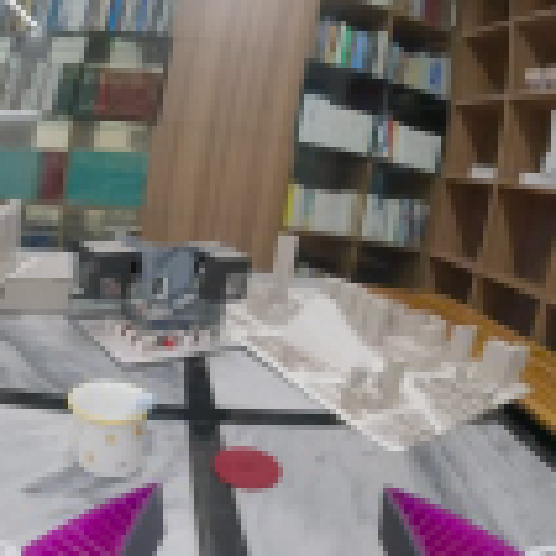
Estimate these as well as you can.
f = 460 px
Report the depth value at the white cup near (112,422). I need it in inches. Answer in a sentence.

It's roughly 18.1 in from the lens.

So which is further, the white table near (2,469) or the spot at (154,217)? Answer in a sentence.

The more distant is the spot at (154,217).

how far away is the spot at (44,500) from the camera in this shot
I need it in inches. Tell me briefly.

Close to 16.2 in.

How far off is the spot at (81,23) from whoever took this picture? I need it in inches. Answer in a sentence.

It's about 80.9 in away.

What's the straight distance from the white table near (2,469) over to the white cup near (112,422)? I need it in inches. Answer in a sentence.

The distance is about 6.6 in.

